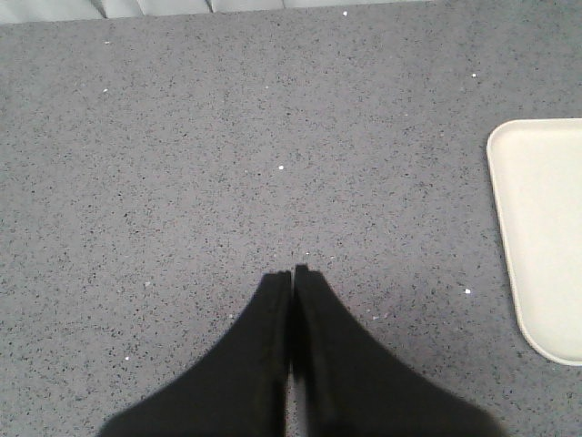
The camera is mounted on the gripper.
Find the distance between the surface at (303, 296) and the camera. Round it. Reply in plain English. 11 cm.
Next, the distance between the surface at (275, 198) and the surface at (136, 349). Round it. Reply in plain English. About 18 cm, straight-line.
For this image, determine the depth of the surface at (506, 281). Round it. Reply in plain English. Maybe 37 cm.
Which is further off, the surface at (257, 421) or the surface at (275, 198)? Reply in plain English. The surface at (275, 198) sits farther back.
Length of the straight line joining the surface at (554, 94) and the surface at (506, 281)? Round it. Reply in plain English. It comes to 21 cm.
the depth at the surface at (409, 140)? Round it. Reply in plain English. 45 cm, roughly.
